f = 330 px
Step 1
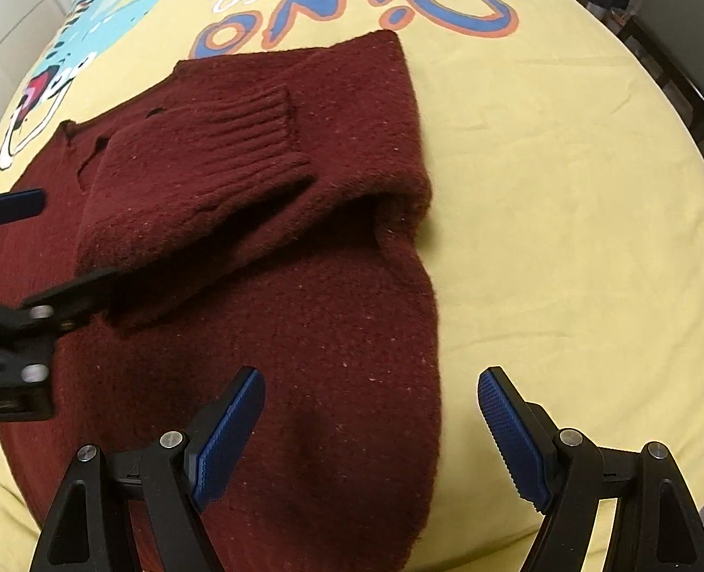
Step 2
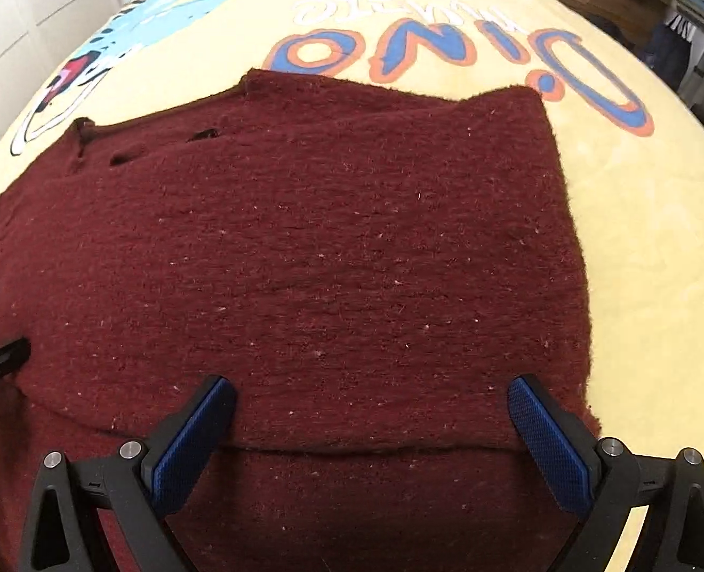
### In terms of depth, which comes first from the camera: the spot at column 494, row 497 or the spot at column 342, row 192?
The spot at column 494, row 497.

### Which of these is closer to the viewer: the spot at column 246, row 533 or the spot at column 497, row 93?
The spot at column 246, row 533.

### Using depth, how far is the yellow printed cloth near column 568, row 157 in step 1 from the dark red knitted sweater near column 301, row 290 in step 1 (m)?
0.200 m.

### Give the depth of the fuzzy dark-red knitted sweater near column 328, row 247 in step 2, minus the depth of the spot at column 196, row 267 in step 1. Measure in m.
-0.051 m.

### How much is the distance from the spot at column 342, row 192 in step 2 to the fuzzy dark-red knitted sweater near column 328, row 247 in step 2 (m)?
0.026 m.

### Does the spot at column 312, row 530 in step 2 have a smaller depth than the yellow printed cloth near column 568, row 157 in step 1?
Yes.

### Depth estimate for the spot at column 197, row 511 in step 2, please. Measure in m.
0.092 m.

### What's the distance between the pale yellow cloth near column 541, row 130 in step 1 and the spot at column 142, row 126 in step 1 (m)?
0.296 m.

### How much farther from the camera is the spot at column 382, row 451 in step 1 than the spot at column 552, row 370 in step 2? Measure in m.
0.056 m.

